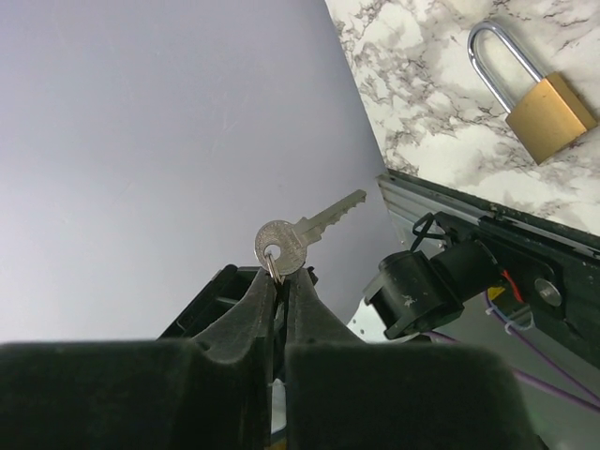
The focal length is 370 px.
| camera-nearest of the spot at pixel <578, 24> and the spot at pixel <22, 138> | spot at pixel <578, 24> |
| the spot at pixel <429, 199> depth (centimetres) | 52.2 |
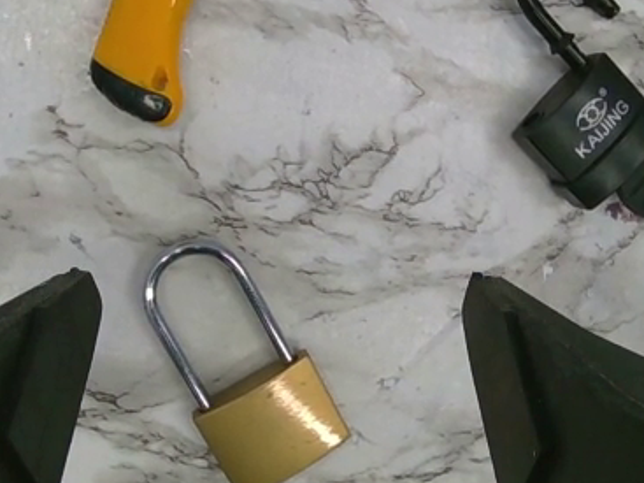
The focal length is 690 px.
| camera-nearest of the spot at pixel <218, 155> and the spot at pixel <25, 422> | spot at pixel <25, 422> |
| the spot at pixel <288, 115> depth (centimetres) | 29.5 |
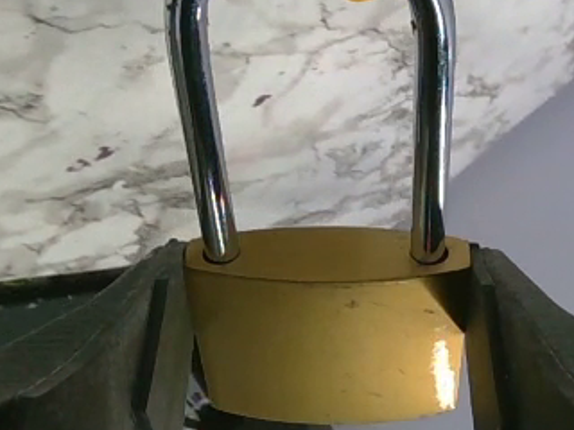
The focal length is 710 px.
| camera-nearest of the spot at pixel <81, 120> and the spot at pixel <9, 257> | spot at pixel <81, 120> |
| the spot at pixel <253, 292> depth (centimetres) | 13.2 |
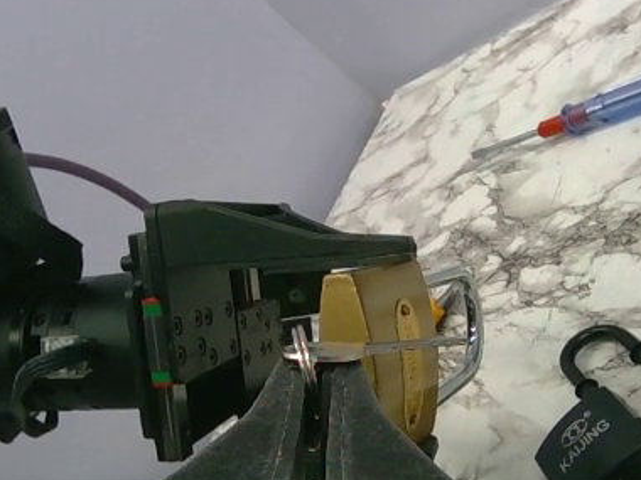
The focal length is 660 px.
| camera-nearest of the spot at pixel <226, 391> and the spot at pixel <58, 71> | spot at pixel <226, 391> |
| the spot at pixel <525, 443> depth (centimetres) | 36.2 |
